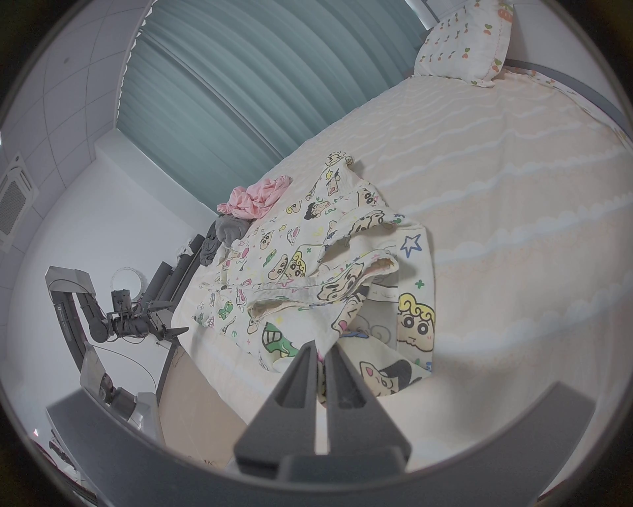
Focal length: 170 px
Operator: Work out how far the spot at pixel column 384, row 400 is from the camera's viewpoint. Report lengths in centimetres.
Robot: ~9.9 cm.
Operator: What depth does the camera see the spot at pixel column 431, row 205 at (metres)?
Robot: ~0.170 m.
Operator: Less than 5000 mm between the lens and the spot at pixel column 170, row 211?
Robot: Yes.
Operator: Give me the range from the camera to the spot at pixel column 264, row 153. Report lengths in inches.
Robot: ~62.8 in.
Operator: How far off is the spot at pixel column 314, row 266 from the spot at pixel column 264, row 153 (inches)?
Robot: ~71.5 in.
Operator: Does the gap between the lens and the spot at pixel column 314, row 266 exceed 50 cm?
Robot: No.
